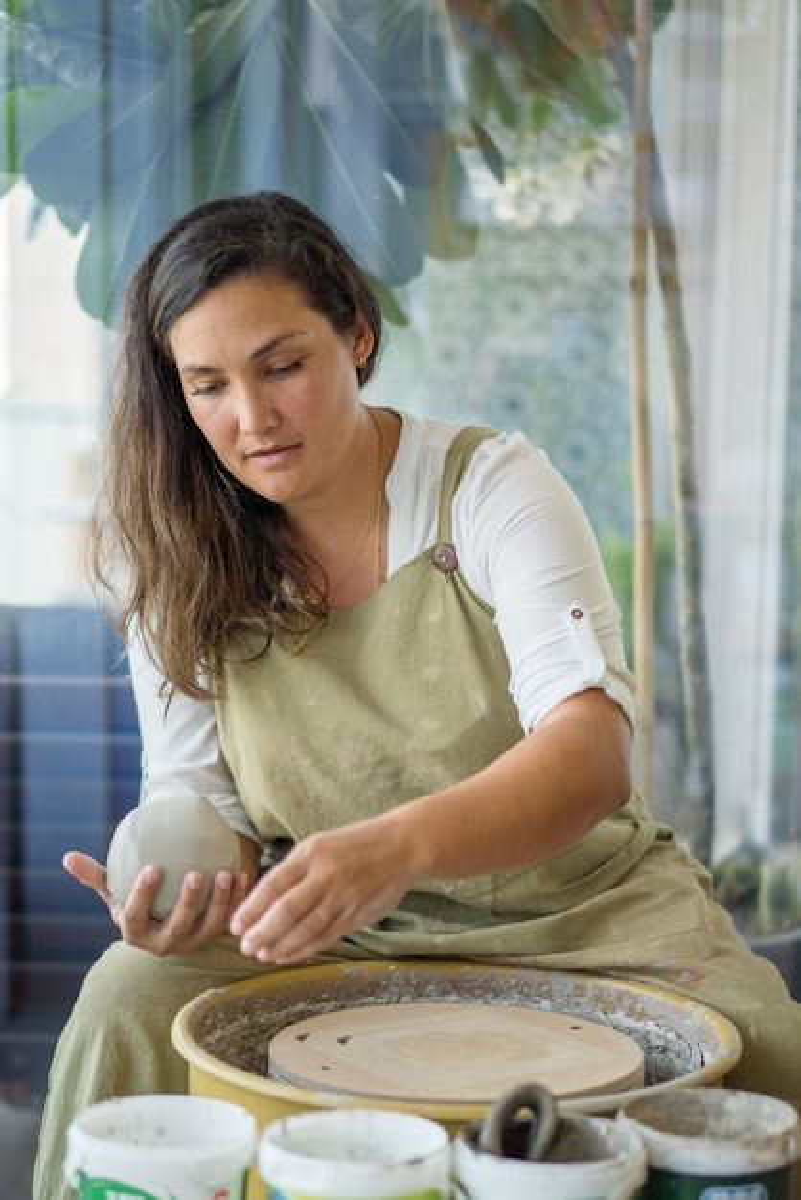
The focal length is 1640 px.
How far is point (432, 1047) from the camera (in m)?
1.408
